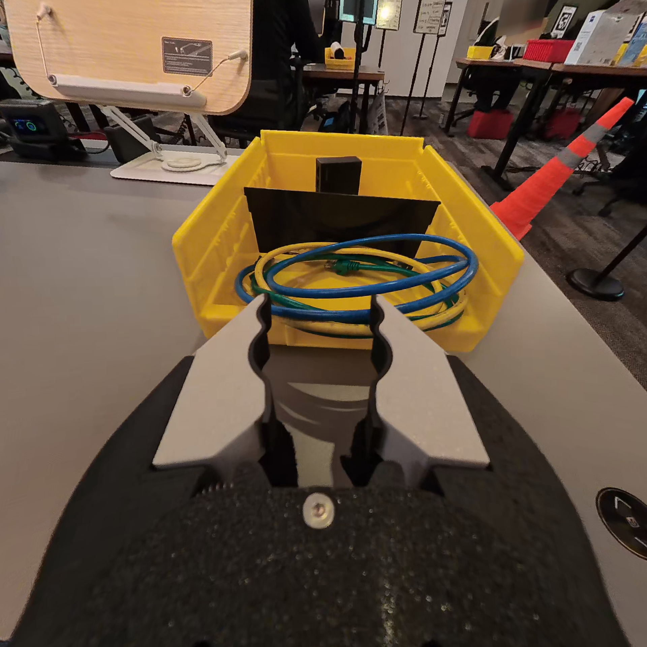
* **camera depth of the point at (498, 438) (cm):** 6.6
